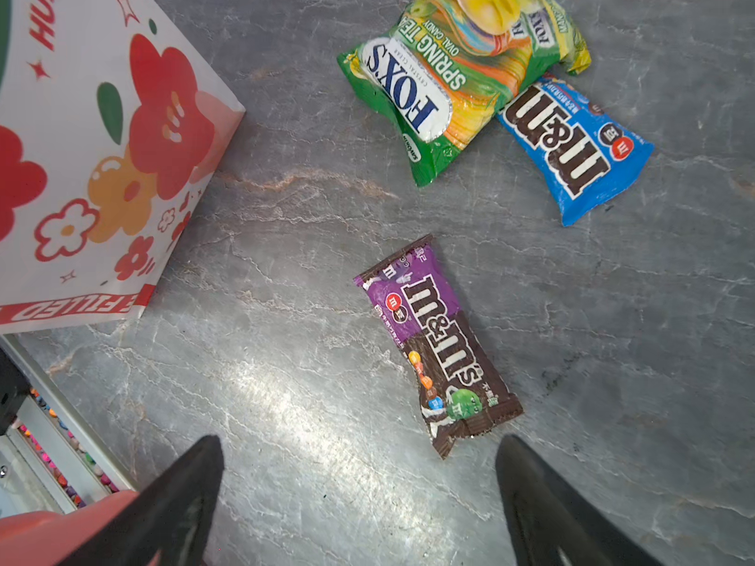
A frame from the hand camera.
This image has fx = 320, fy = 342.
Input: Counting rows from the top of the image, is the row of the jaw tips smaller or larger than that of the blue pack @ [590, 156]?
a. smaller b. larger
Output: b.
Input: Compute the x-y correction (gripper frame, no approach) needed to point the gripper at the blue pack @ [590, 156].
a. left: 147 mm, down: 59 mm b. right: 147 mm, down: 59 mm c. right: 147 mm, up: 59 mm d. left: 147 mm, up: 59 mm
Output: c.
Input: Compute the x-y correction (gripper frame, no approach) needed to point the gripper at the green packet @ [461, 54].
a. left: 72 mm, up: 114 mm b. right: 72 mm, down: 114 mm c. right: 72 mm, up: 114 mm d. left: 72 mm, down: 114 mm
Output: c.
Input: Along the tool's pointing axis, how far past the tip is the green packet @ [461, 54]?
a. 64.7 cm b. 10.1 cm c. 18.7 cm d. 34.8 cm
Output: c.
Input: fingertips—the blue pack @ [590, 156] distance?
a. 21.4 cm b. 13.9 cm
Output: a.
